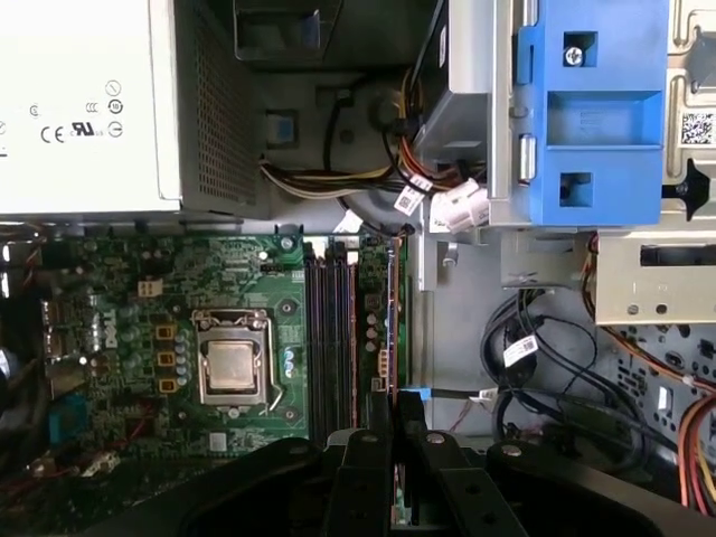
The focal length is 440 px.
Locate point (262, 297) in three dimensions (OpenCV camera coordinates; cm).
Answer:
(-6.5, 1.6, 29.9)

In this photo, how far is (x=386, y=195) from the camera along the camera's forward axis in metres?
0.305

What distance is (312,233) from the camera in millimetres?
300

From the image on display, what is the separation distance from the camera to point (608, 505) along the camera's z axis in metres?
0.084

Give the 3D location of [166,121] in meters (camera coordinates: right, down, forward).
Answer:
(-0.065, -0.052, 0.149)

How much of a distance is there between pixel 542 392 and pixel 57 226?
1.135 ft

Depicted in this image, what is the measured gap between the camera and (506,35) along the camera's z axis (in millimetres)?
142

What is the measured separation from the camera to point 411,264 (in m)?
0.306

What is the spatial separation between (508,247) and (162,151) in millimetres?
187

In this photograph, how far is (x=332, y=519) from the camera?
77mm

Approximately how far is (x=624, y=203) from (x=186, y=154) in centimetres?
14.8

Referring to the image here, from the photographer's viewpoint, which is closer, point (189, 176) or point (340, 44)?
point (189, 176)

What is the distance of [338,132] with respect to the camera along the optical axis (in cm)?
29.9

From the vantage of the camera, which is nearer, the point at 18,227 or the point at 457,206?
the point at 457,206

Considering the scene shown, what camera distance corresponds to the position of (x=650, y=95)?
14.0 cm

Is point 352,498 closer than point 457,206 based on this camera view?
Yes

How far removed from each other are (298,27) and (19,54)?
0.094m

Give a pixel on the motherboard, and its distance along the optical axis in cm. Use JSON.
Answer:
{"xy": [134, 335], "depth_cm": 30.1}
